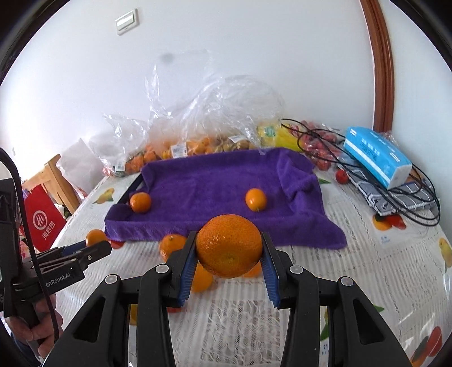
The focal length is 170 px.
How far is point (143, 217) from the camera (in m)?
0.29
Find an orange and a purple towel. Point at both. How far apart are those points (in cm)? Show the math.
Orange: at (228, 241), depth ≈ 9.4 cm
Purple towel: at (192, 190), depth ≈ 33.3 cm
Difference across the image ≈ 7.8 cm
Depth difference = 33.3 - 9.4 = 23.9 cm
Straight-line distance = √(difference across the image² + depth difference²) = √(7.8² + 23.9²) = 25.1 cm
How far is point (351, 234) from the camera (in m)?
0.20
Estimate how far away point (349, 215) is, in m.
0.22
